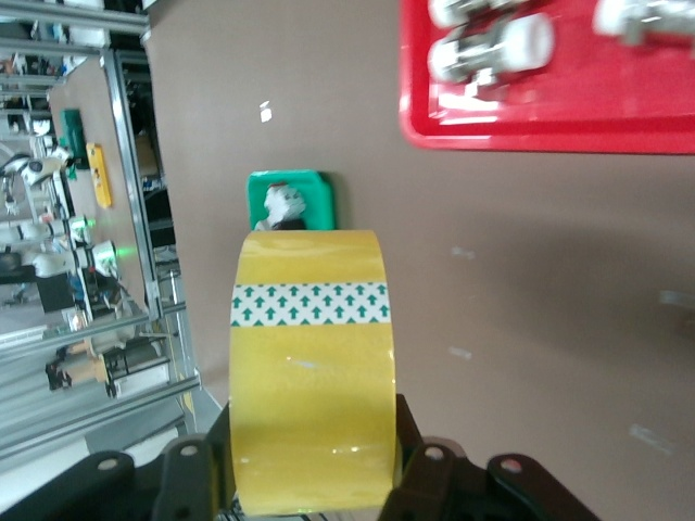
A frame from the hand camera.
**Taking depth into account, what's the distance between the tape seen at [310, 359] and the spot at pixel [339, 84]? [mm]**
about 545 mm

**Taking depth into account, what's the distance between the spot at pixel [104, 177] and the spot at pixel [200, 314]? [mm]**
about 1319 mm

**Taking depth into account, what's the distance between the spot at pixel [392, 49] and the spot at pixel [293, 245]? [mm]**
about 440 mm

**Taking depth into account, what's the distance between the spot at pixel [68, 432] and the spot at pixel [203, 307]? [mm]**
about 566 mm

